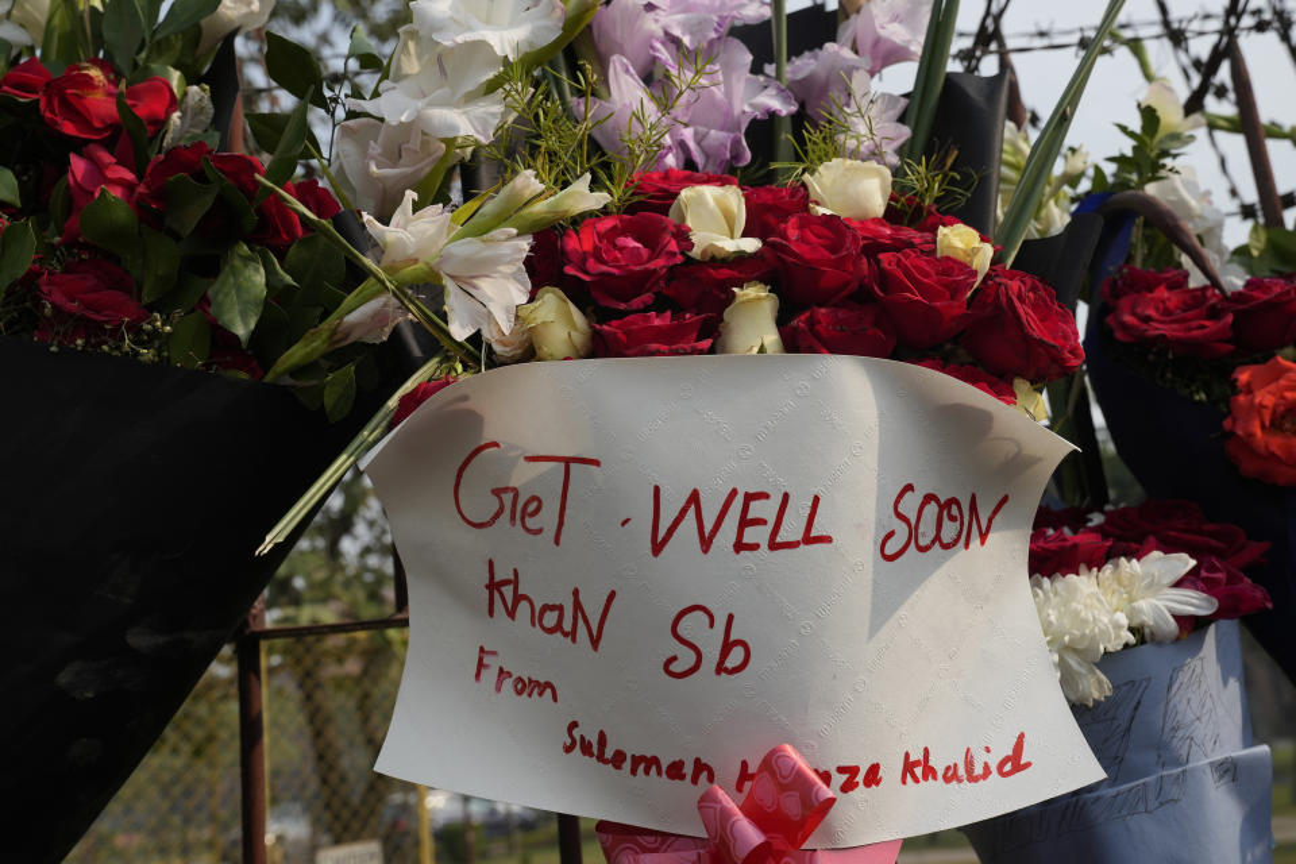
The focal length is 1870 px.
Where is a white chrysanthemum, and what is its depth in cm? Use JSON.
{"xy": [1079, 632], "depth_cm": 94.4}
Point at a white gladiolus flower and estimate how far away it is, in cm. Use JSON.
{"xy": [459, 265], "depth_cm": 83.6}
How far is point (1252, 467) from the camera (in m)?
1.070
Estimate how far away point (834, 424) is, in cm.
81.4
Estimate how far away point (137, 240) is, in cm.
89.1
